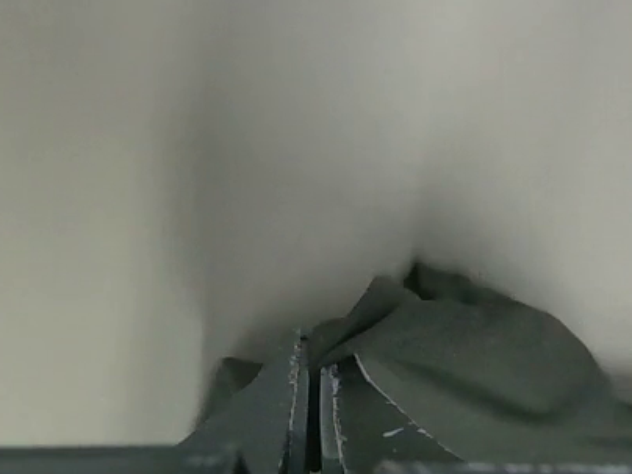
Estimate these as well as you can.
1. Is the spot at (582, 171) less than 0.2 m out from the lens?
nope
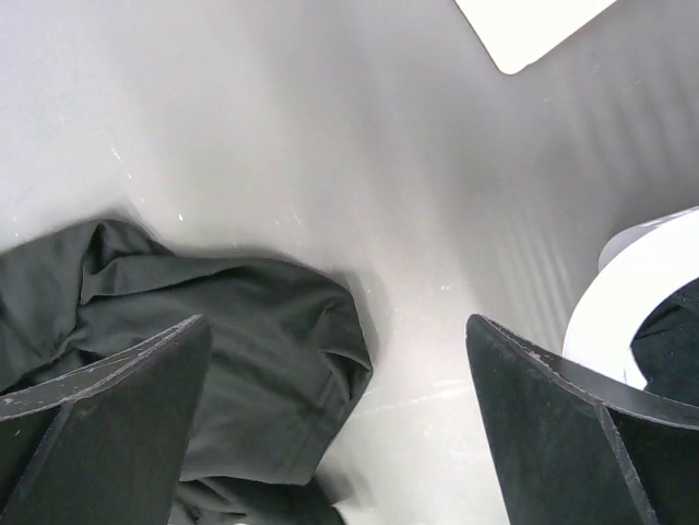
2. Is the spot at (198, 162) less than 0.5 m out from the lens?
yep
